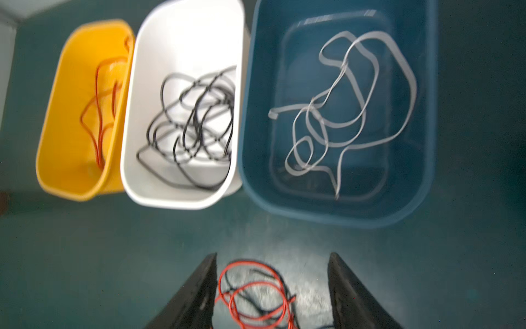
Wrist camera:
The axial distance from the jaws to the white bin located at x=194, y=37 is 27 cm.
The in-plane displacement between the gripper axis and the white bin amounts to 12 cm to the left and 12 cm up.
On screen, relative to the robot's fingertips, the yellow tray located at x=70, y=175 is higher.
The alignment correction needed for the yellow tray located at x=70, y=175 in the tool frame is 33 cm to the left and 7 cm down.
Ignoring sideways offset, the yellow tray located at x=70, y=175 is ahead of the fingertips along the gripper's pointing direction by 20 cm.
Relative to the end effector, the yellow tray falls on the left.
